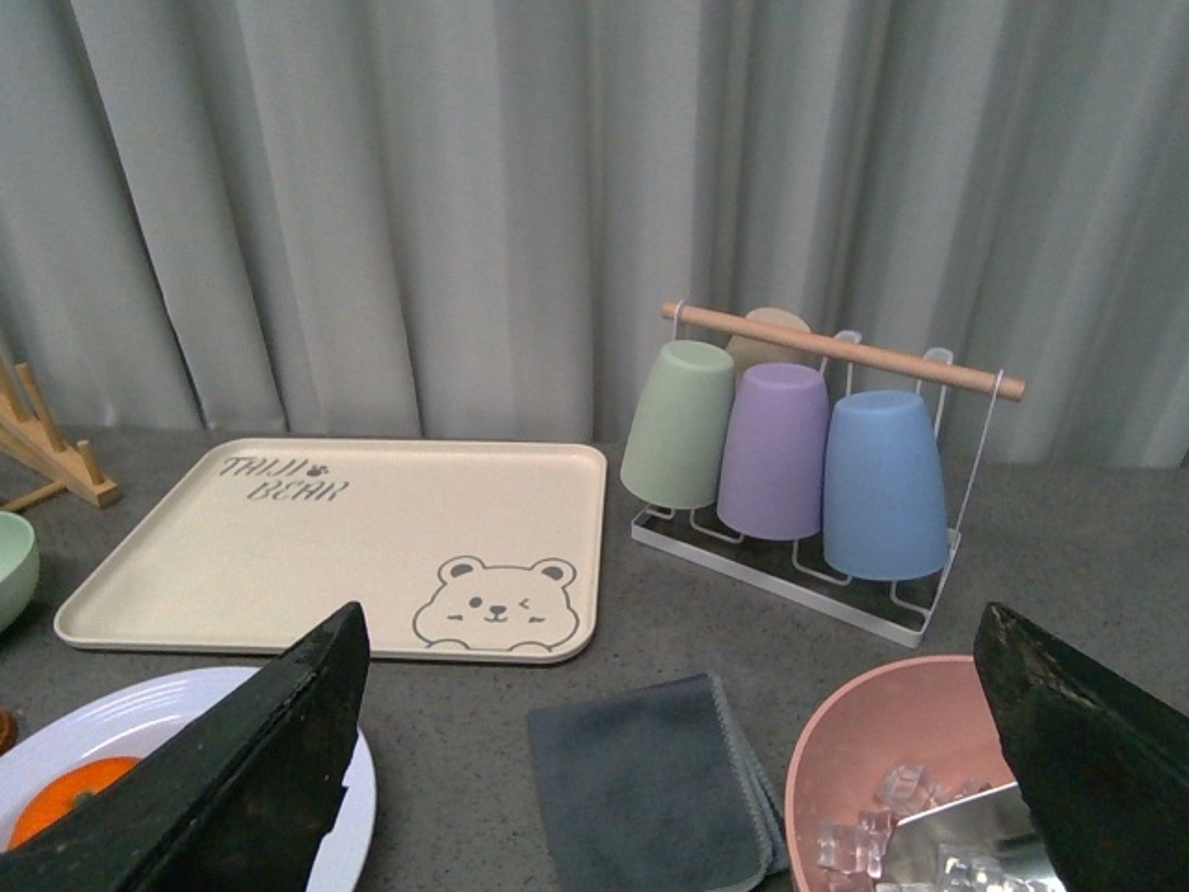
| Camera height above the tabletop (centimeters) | 36 |
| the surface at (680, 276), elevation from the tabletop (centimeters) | 17 |
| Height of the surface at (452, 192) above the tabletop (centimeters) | 24 |
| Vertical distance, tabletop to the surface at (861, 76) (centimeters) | 33 |
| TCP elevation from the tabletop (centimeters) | 29 |
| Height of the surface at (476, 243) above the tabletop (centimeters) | 20 |
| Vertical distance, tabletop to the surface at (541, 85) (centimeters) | 33 |
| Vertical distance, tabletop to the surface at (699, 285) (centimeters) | 16 |
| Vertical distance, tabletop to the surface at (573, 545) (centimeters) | 0 |
